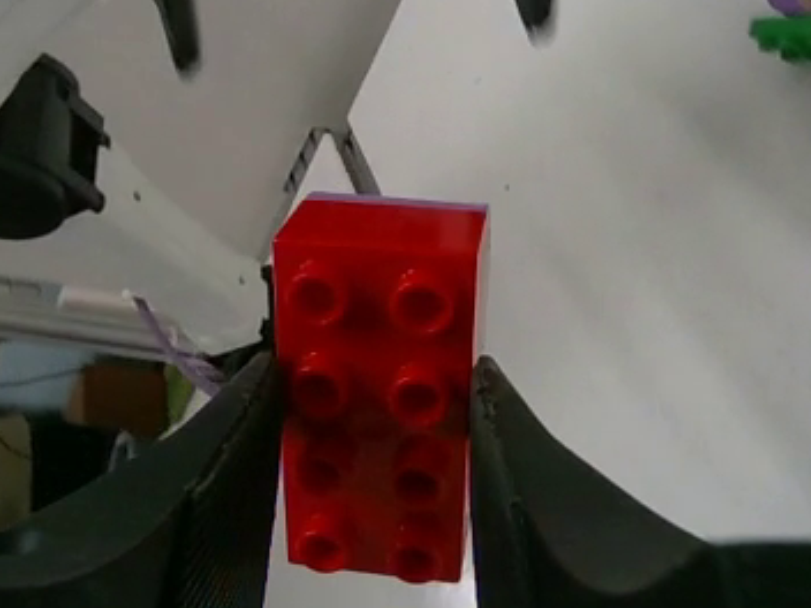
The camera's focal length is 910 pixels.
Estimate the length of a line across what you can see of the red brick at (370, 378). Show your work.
Real size ≈ 6.4 cm
Edge pixels: (358, 573), (382, 201)
Size in the image = √((382 - 358)² + (573 - 201)²) = 373 px
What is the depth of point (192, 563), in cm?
8.8
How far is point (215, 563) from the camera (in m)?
0.096
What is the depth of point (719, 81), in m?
0.495
